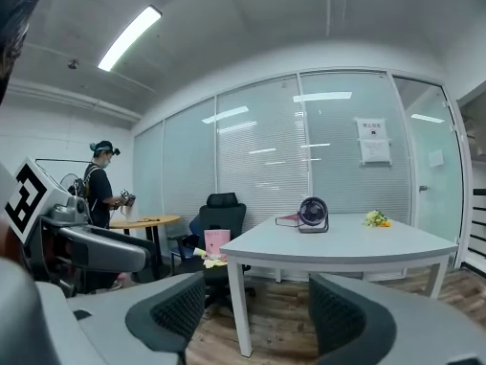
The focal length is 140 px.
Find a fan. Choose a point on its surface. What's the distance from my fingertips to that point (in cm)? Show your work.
Where the fingertips would meet: at (245, 272), depth ≈ 10.7 cm
Fan: at (314, 211), depth ≈ 74.8 cm
Forward = object depth − fingertip depth = 74.8 − 10.7 = 64.1 cm
Right of the fingertips ≈ 33.1 cm
Down from the fingertips ≈ -1.5 cm
Straight-line distance = √(forward² + right² + down²) = √(64.1² + 33.1² + (-1.5)²) = 72.2 cm
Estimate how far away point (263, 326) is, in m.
0.91
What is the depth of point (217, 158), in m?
1.76
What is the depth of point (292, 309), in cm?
106.8
